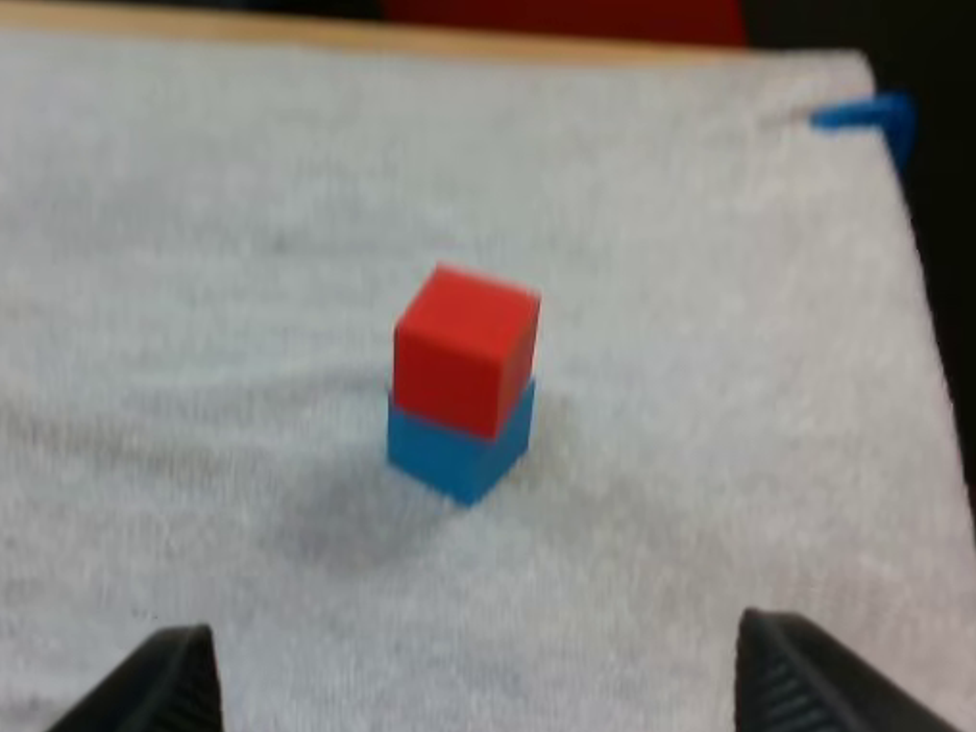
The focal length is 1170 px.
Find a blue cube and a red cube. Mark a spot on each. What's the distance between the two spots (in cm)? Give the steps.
Blue cube: pixel (456, 448), depth ≈ 42.6 cm
Red cube: pixel (463, 348), depth ≈ 39.1 cm
Gap across the image ≈ 3.3 cm
Depth gap = 42.6 - 39.1 = 3.5 cm
Straight-line distance = √(gap across the image² + depth gap²) = √(3.3² + 3.5²) = 4.8 cm
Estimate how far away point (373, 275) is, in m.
0.542
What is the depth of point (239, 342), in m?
0.507
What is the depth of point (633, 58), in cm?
69.4
